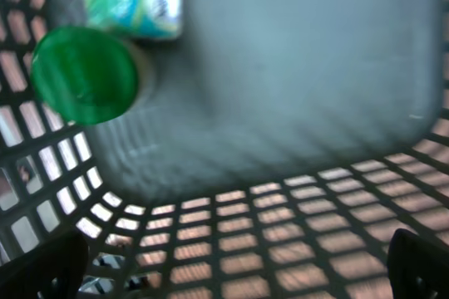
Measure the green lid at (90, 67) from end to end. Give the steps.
True span ≈ 6.5 cm
Endpoints: (51, 107), (117, 41)
Apparent span = √((117 - 51)² + (107 - 41)²) = 93 px
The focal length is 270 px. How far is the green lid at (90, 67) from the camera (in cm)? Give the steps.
Distance from the camera = focal length × true span / apparent span = 270 × 6.5 / 93 = 18.9 cm
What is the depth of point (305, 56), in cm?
26.5
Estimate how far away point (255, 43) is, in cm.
25.9
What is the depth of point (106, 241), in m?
0.228
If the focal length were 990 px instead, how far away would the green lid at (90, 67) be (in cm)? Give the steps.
Distance from the camera = focal length × true span / apparent span = 990 × 6.5 / 93 = 69.2 cm
